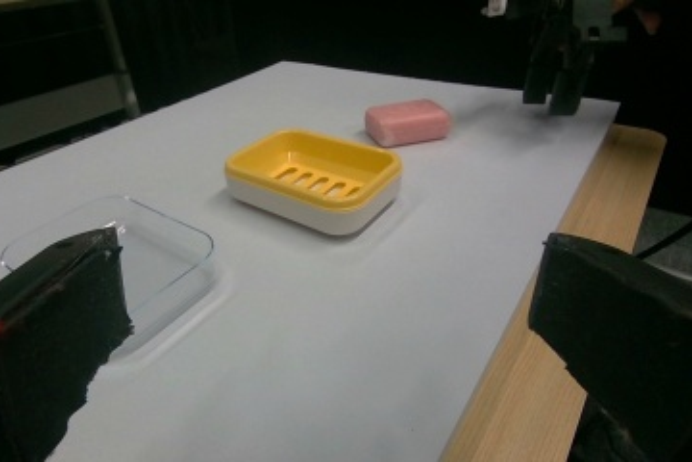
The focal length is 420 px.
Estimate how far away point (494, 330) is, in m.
0.232
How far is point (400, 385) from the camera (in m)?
0.209
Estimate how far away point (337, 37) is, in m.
1.236
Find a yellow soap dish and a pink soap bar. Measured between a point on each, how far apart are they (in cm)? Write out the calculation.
Yellow soap dish: at (314, 178), depth ≈ 36.8 cm
Pink soap bar: at (408, 122), depth ≈ 41.6 cm
Difference across the image ≈ 11.5 cm
Depth difference = 41.6 - 36.8 = 4.8 cm
Total distance = sqrt(difference across the image^2 + depth difference^2) = sqrt(11.5^2 + 4.8^2) = 12.5 cm
